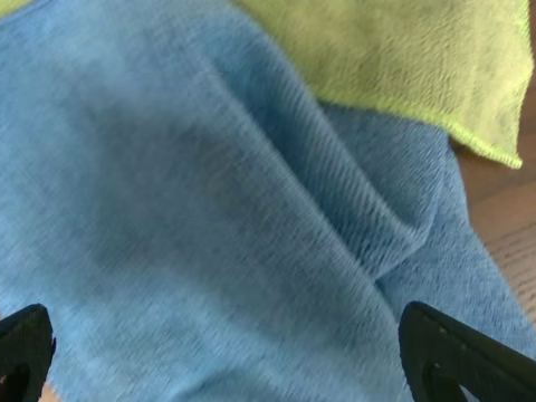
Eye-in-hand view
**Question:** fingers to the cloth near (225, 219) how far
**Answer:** Approximately 4 centimetres.

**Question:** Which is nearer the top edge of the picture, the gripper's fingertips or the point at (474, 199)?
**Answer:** The point at (474, 199).

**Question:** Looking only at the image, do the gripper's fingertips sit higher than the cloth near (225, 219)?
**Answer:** No.

